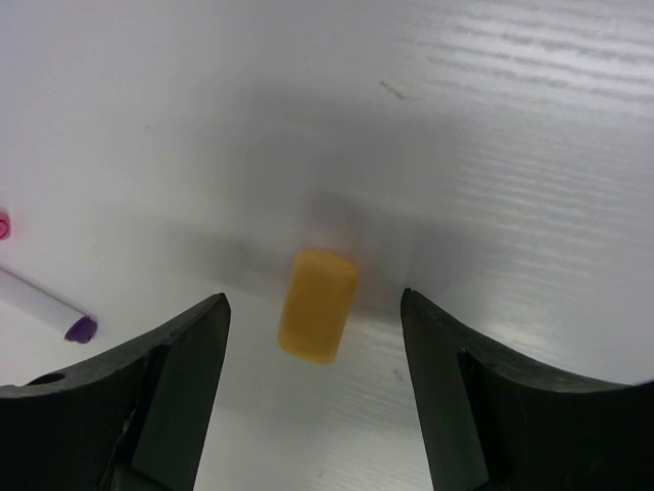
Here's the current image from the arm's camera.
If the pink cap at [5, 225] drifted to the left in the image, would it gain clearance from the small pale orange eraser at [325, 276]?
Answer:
Yes
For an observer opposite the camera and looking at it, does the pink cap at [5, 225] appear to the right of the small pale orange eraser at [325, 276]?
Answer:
Yes
